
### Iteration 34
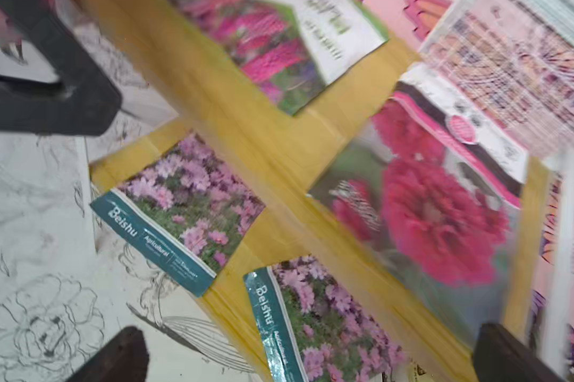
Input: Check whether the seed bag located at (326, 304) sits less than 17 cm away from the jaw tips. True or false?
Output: false

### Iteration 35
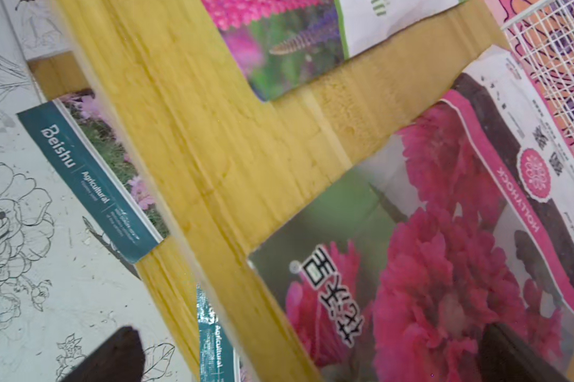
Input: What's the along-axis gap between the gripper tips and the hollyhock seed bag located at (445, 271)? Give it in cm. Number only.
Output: 3.5

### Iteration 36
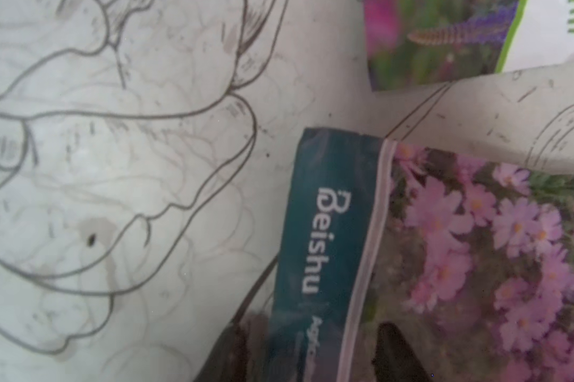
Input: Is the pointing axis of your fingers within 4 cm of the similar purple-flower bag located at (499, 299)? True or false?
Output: false
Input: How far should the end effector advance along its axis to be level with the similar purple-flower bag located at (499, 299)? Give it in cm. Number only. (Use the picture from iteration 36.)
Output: 1.6
